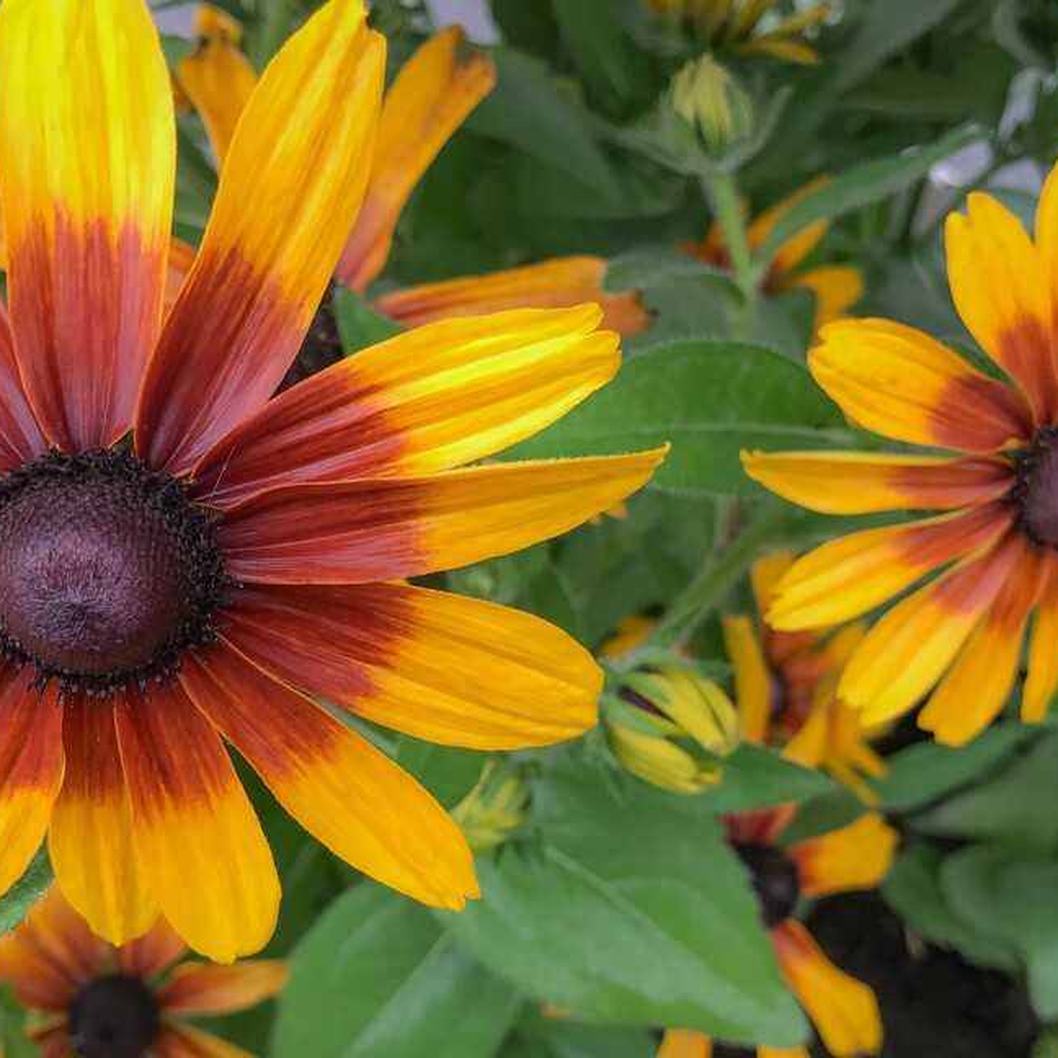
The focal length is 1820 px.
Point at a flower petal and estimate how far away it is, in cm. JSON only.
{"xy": [418, 521], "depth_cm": 15.3}
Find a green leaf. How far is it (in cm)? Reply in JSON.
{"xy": [631, 913], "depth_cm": 22.3}
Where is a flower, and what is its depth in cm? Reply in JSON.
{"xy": [799, 688], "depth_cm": 28.3}
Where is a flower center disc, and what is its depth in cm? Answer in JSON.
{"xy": [92, 570], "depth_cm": 15.7}
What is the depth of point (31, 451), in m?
0.162
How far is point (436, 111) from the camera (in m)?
0.210
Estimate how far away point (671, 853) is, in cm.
22.5
